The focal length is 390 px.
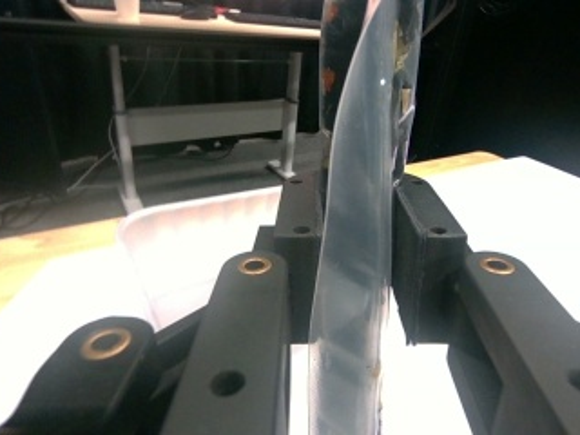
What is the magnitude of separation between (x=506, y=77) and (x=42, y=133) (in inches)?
62.27

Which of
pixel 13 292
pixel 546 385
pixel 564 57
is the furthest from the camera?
pixel 564 57

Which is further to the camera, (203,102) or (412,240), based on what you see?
(203,102)

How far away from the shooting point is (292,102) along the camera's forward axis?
1777mm

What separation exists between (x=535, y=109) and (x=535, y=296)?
4.656 ft

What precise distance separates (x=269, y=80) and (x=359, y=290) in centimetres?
194.5

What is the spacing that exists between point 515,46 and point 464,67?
0.195m

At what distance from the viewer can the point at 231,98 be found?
79.14 inches

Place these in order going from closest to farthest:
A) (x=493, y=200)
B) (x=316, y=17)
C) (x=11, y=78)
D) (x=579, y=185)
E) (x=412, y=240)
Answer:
(x=412, y=240)
(x=493, y=200)
(x=579, y=185)
(x=11, y=78)
(x=316, y=17)

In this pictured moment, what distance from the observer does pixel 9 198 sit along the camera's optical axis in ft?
5.280

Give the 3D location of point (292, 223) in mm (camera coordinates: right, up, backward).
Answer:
(1, -1, -87)

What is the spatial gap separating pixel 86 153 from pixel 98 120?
0.166 meters

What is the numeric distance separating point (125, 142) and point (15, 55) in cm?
40.3

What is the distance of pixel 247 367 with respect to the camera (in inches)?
2.12

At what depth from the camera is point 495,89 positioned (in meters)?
1.304

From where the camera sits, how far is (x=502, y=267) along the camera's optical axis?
74 mm

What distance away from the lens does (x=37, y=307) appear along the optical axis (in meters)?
0.274

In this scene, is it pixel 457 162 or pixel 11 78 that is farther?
pixel 11 78

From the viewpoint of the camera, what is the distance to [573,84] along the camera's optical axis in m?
1.098

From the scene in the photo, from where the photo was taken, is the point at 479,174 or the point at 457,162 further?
the point at 457,162

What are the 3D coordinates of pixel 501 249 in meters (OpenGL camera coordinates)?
(0.220, -0.033, -0.389)

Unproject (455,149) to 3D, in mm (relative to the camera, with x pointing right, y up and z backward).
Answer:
(653, 268, -1487)

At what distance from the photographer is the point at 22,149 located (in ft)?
4.748
